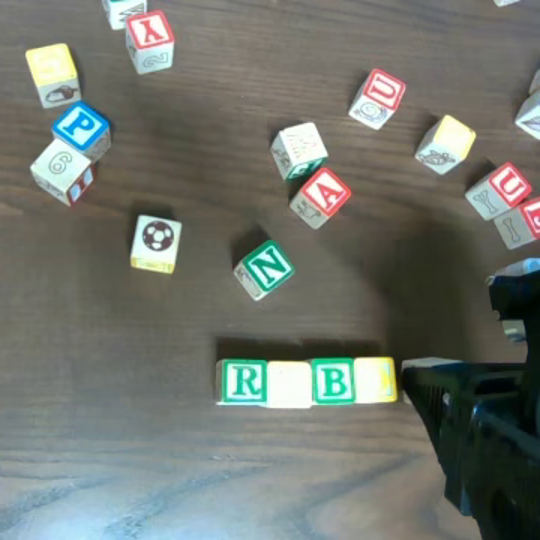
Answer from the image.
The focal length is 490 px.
Q: Which horizontal direction must the pale block near (x=150, y=39) itself travel to be centred in the picture?
A: right
Q: If the robot picked up the pale block near (x=150, y=39) and carried it over to the blue-bordered cube near (x=80, y=128), would it move up or down in the image?
A: down
Q: Which horizontal side of the robot's hand does the blue-bordered cube near (x=80, y=128) occupy in the photo?
A: left
